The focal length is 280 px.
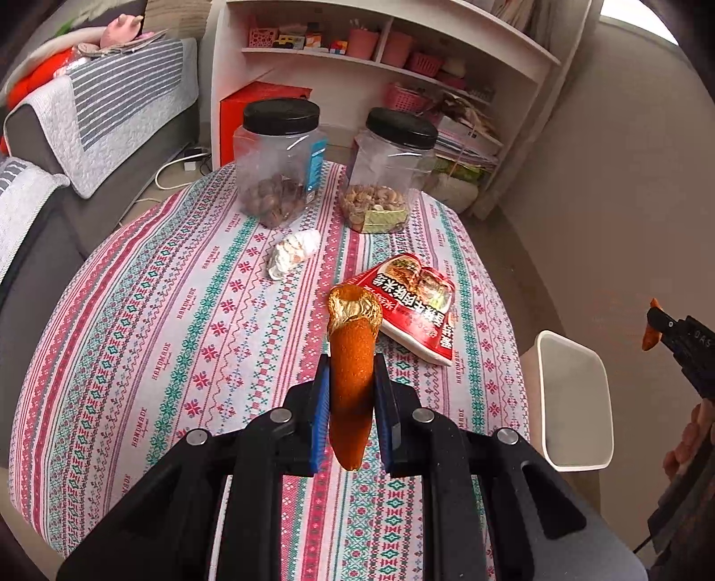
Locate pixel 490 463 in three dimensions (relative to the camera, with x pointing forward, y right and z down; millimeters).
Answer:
(60, 39, 48)

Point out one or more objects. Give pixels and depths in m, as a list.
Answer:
- snack packet (414, 309): 0.272 m
- tablecloth (179, 313): 0.256 m

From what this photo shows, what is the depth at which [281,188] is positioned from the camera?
322 mm

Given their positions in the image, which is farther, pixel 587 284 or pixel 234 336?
pixel 587 284

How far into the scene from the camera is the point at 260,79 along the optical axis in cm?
82.0

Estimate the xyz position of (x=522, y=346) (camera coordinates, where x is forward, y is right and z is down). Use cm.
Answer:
(68.0, 49.5, 14.6)

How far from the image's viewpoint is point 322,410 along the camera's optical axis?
0.089 meters

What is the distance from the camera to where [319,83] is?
2.919ft

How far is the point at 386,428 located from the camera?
0.075 m

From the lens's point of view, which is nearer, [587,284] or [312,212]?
[312,212]

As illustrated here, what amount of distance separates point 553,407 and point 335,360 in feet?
1.894

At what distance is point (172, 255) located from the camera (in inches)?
11.69

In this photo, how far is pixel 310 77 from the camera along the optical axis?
861 mm

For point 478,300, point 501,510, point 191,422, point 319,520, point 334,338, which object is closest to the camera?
point 501,510

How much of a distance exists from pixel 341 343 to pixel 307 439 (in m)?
0.052

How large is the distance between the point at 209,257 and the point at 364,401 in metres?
0.287

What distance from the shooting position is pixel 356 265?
35.5cm

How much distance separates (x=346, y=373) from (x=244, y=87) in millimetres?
1089
